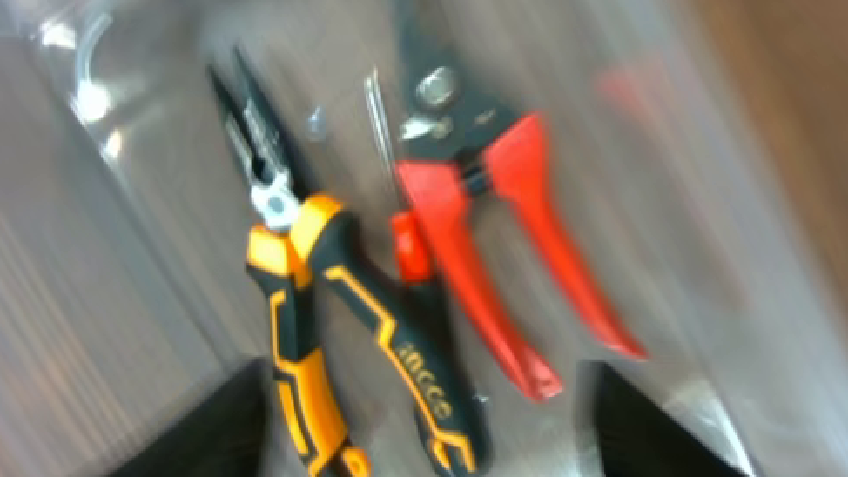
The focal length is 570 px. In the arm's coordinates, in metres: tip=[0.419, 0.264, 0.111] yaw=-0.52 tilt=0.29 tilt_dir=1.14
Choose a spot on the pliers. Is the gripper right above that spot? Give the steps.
Pliers: pixel (474, 143)
Going straight down, the gripper lands at: (441, 239)
Gap right in the picture ≈ 0.011 m
Gap up in the picture ≈ 0.033 m
Picture right, in the arm's axes = (cos(yaw), sin(yaw)) = (cos(-0.52), sin(-0.52)) = (0.868, -0.497)
Picture up, in the arm's axes = (-sin(yaw), cos(yaw)) = (0.497, 0.868)
Move = gap right × picture right + gap up × picture up = 0.011 × (0.868, -0.497) + 0.033 × (0.497, 0.868) = (0.026, 0.023) m
New position = tip + move = (0.419, 0.264) + (0.026, 0.023) = (0.445, 0.287) m
Length of the move = √(0.026² + 0.023²) = 0.035 m
Lined up (within 0.02 m)? 0.035 ≥ 0.02, so no
